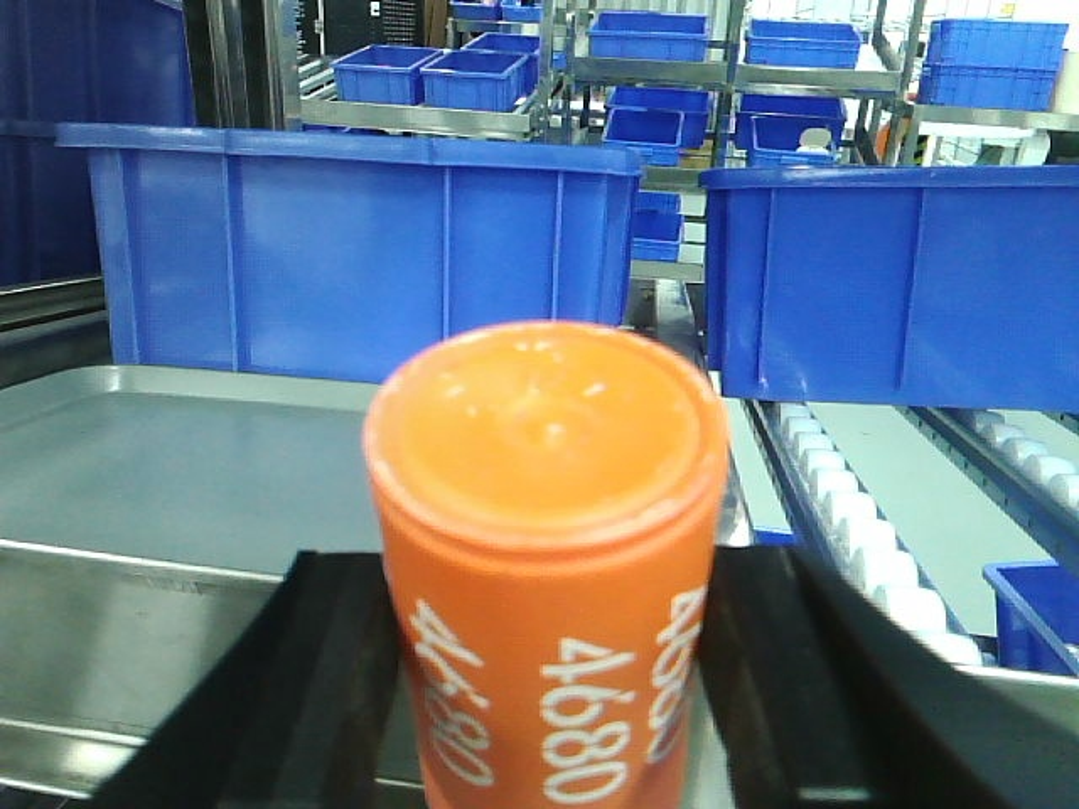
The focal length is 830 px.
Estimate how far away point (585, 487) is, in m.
0.09
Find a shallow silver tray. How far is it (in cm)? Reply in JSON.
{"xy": [169, 455], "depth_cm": 42.7}
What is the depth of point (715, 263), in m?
0.65
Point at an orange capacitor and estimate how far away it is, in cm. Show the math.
Pixel: (545, 455)
Opposite edges: (383, 564), (712, 564)
Size in pixels = 712 - 383 = 329 px
Real size ≈ 3.8 cm
Distance = focal length × real size / size in pixels = 830 × 3.8 / 329 = 9.6 cm
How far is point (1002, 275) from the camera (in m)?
0.59
